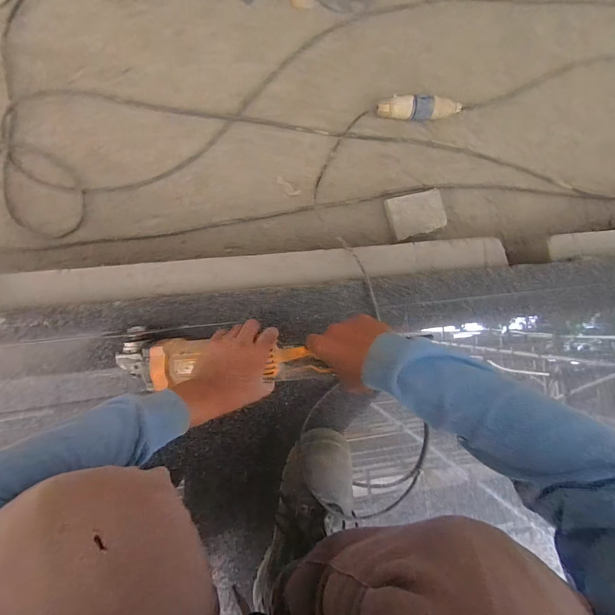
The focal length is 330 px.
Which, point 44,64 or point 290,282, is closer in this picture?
point 290,282

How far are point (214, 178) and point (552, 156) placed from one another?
831 millimetres

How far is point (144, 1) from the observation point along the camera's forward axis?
72.4cm

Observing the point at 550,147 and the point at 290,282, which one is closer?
the point at 290,282

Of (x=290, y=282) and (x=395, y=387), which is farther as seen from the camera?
(x=290, y=282)

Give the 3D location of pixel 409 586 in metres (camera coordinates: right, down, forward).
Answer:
(0.062, 0.171, 0.204)

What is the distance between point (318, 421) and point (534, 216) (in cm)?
76.0

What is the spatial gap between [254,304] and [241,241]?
0.827 ft

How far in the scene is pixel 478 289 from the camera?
604 millimetres

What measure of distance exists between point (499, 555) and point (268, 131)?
795mm

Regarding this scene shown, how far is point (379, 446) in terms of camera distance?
580 millimetres

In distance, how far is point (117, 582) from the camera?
0.171 meters

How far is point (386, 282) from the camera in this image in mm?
583

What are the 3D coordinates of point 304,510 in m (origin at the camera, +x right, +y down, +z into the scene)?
(-0.005, 0.298, 0.488)

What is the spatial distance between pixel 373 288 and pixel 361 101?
1.583 feet

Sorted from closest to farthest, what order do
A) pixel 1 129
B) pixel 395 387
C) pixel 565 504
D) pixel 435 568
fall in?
pixel 435 568
pixel 565 504
pixel 395 387
pixel 1 129

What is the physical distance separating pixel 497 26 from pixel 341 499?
1200 millimetres

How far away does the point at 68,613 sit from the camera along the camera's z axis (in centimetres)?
15.6

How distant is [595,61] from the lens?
2.988ft

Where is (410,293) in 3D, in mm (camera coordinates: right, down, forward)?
(184, -25, 593)

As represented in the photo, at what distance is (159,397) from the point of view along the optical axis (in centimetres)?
35.2

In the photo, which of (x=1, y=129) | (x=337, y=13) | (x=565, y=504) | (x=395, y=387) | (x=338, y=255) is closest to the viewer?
(x=565, y=504)

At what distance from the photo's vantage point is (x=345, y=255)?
24.01 inches
